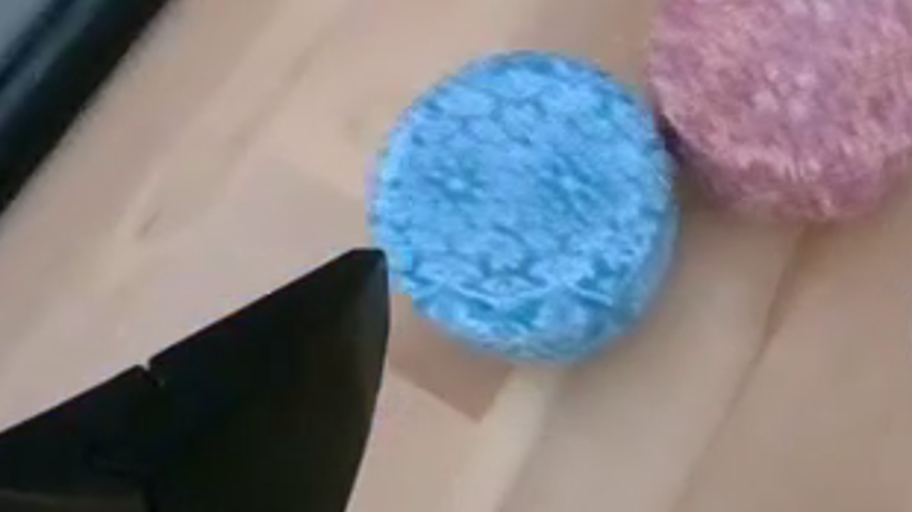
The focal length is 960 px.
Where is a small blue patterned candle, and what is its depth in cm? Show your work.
Pixel: (525, 207)
Opposite edges: (377, 167), (671, 240)
Apparent span = sqrt((671 - 377)^2 + (240 - 167)^2) = 303 px
Real span: about 6.3 cm
Distance = focal length * real span / apparent span = 960 * 6.3 / 303 = 20.0 cm
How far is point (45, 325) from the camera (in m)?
0.240
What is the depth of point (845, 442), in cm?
19.7
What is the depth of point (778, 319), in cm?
20.9
